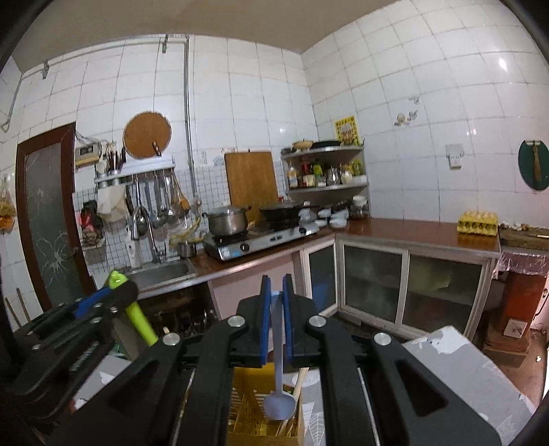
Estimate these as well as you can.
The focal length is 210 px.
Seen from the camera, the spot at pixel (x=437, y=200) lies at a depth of 124 cm.
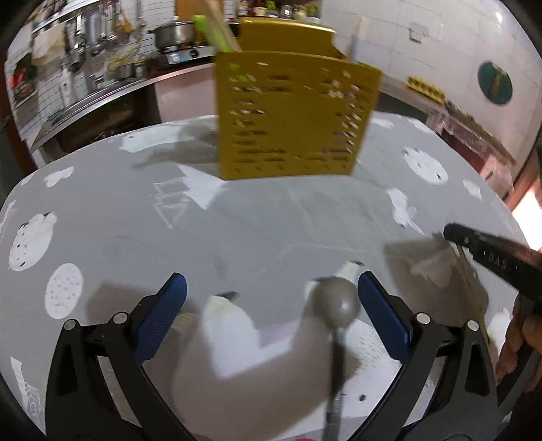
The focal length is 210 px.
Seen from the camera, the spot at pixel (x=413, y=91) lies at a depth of 86 cm.
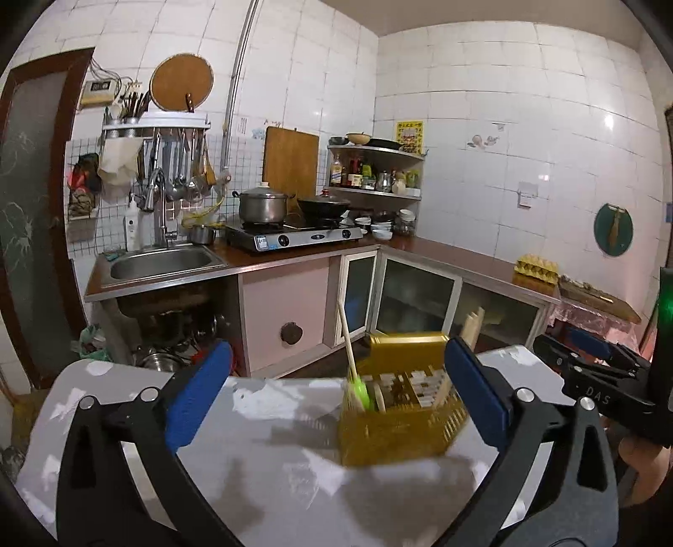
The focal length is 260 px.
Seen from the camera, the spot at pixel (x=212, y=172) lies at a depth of 122 cm.
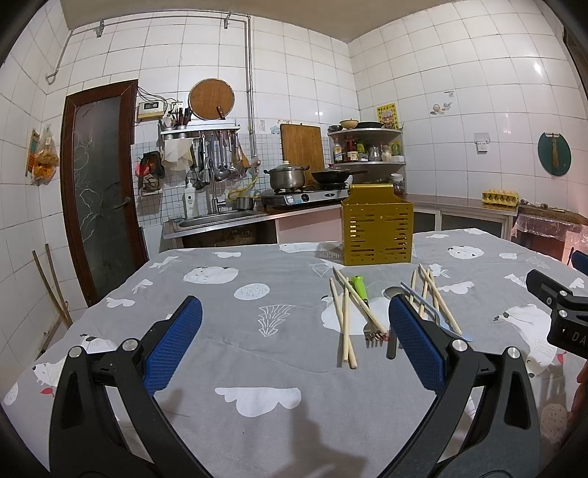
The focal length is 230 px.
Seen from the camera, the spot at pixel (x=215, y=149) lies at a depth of 152 cm.
